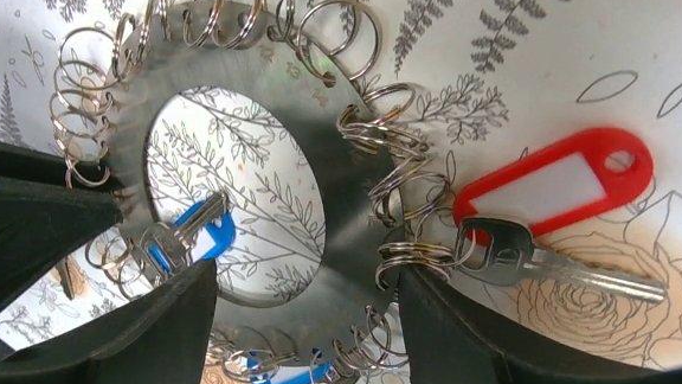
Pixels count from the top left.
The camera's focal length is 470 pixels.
Please work out how wide the red-tagged key is. Answer in meters.
Answer:
Close to 0.022 m.
i need the depth for the red-tagged key
Answer in meters.
Answer:
Its depth is about 0.115 m.
